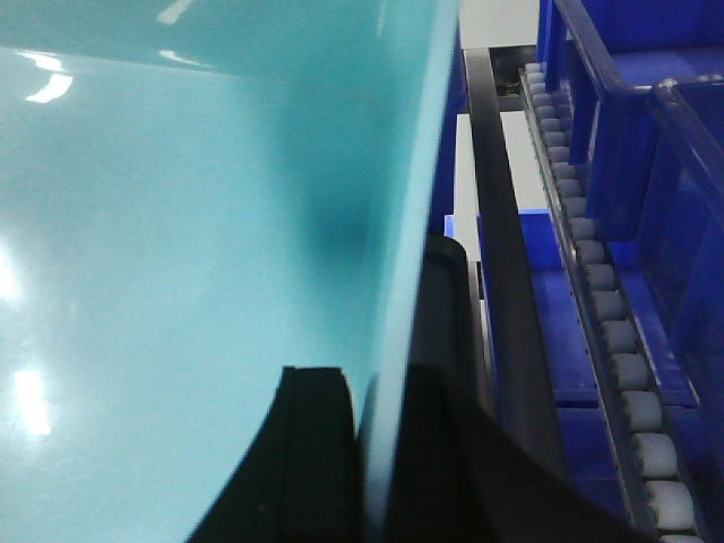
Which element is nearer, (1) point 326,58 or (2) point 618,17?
(1) point 326,58

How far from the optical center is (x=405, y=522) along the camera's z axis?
7.1 cm

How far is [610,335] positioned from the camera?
0.461 m

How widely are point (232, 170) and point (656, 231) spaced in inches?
14.82

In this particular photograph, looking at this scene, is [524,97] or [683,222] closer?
[683,222]

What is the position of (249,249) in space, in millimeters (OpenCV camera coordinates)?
(-38, -1, 187)

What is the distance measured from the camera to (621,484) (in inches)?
15.09

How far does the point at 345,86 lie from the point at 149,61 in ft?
0.233

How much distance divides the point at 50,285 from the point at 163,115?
69mm

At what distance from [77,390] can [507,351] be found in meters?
0.317

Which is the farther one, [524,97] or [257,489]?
[524,97]

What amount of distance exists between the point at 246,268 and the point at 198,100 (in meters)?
0.065

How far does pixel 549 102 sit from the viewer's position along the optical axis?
0.755 m

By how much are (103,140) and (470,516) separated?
17.7cm

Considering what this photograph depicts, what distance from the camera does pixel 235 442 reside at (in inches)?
6.50

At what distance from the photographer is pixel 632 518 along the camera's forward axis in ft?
1.204

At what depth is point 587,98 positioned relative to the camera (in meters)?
0.546

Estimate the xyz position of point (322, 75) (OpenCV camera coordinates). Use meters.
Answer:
(-0.013, -0.061, 0.191)

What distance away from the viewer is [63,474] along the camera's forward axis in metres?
0.162

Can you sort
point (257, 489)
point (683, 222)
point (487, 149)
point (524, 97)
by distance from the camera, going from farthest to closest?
point (524, 97) > point (487, 149) > point (683, 222) > point (257, 489)

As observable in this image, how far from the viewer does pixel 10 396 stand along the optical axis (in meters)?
0.167

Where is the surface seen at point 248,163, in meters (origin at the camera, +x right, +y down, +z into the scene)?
(-0.040, -0.032, 0.196)

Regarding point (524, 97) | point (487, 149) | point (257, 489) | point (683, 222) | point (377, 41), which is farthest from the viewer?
point (524, 97)
